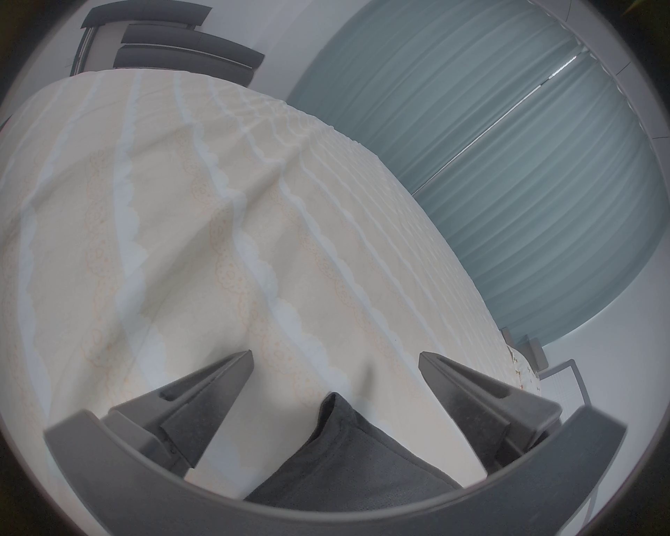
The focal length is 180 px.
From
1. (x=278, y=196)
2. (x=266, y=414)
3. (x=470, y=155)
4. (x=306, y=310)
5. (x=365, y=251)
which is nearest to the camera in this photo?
(x=266, y=414)

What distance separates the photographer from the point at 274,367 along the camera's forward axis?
3.38 inches

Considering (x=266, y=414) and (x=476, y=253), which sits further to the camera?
(x=476, y=253)

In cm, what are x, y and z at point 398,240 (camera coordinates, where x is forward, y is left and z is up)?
(31.8, -11.6, 5.1)

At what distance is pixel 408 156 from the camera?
1129 millimetres

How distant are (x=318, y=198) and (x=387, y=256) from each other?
12.2 centimetres

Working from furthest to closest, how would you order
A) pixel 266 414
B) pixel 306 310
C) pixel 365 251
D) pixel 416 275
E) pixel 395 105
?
pixel 395 105 > pixel 416 275 > pixel 365 251 > pixel 306 310 > pixel 266 414

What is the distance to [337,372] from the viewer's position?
4.22 inches

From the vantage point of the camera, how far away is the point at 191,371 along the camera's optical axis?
0.060 m

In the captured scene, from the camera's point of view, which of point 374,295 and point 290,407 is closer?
point 290,407

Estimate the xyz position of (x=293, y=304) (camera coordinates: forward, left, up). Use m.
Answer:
(0.115, 0.027, -0.024)

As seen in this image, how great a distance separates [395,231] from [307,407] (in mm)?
319

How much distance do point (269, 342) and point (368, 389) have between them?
79 millimetres

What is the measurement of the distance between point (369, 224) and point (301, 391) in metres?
0.235

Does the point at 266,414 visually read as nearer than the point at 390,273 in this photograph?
Yes

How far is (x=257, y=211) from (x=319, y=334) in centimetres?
10.4

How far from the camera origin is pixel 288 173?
0.195 m

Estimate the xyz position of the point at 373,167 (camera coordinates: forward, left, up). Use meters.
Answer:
(0.647, -0.154, 0.394)

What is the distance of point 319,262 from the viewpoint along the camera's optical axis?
0.152 m

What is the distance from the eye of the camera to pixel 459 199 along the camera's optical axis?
41.28 inches

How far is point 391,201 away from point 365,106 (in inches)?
50.93

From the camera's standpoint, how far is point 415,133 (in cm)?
104.0

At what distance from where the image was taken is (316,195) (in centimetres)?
21.0
